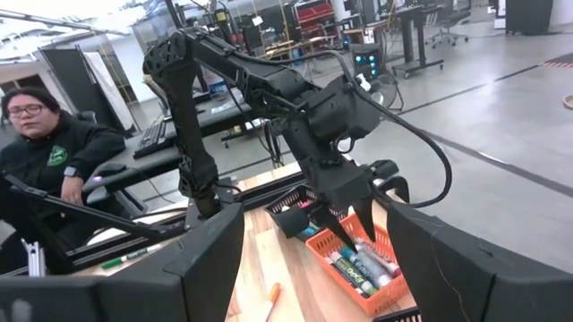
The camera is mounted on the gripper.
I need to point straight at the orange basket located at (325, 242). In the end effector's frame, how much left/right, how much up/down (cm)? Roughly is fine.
Right: 5 centimeters and down: 25 centimeters
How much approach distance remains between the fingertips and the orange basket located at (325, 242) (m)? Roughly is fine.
0.32 meters
